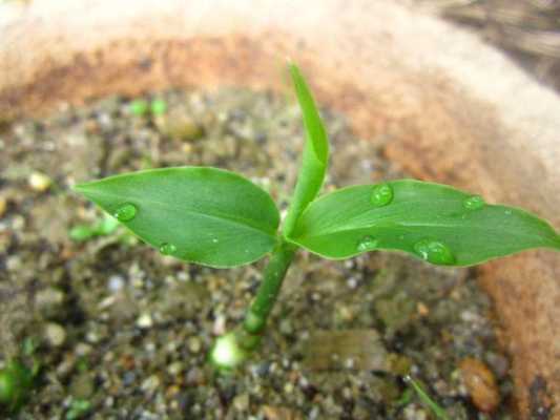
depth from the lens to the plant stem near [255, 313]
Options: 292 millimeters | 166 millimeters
166 millimeters

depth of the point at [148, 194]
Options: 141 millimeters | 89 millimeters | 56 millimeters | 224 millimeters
141 millimeters

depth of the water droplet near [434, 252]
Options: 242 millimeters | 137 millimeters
137 millimeters

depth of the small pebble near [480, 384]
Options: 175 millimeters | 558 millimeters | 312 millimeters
175 millimeters

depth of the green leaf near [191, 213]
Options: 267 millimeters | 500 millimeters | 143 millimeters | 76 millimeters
143 millimeters

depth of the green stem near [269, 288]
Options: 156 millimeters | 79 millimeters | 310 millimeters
156 millimeters

